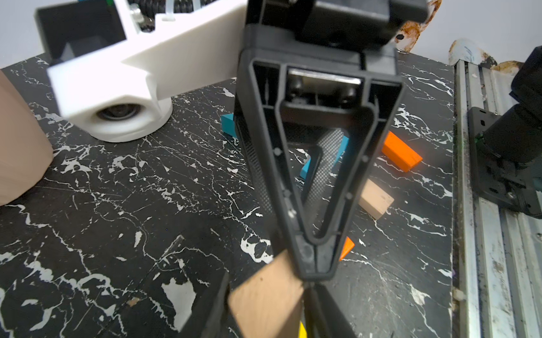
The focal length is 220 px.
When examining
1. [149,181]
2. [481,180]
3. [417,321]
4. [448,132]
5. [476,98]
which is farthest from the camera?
[476,98]

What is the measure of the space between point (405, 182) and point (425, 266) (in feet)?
0.33

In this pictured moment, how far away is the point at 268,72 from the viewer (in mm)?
77

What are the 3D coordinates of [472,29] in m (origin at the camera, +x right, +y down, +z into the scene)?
(0.436, -0.283, 0.461)

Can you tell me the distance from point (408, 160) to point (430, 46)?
0.40 metres

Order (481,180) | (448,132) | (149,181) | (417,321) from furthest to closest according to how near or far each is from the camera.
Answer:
(448,132), (481,180), (149,181), (417,321)

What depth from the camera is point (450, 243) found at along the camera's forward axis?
25.1 cm

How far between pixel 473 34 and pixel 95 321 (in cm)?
76.0

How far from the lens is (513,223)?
0.27 meters

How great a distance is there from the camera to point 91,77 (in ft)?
0.28

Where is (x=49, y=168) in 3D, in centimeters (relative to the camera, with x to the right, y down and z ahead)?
(-26.5, 0.0, 25.4)

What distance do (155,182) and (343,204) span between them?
239 mm

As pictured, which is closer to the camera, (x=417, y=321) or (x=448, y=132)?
(x=417, y=321)

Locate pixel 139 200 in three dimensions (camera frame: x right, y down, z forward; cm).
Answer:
(-14.8, 3.3, 24.2)

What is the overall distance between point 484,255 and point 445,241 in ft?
0.13

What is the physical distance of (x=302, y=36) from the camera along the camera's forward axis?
0.08m

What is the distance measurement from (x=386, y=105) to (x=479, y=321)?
246 millimetres

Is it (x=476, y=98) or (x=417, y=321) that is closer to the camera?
(x=417, y=321)

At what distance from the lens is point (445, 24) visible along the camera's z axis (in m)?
0.48

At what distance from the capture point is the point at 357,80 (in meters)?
0.08

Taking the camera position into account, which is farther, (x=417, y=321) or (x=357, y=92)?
(x=417, y=321)

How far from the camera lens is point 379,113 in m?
0.09

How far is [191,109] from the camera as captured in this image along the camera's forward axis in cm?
33.3
